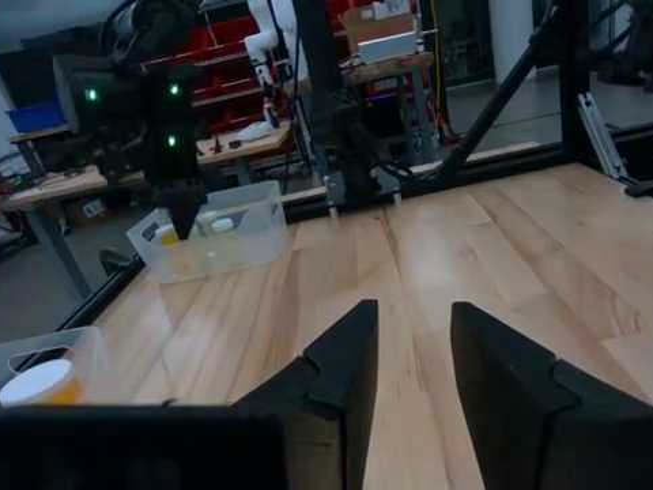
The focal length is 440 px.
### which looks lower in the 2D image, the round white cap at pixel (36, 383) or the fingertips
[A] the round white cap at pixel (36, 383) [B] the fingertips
A

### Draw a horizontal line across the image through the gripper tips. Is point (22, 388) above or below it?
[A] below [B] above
A

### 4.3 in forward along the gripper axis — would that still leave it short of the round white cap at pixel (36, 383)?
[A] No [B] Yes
B

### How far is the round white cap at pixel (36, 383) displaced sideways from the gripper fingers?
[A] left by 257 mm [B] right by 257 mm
A

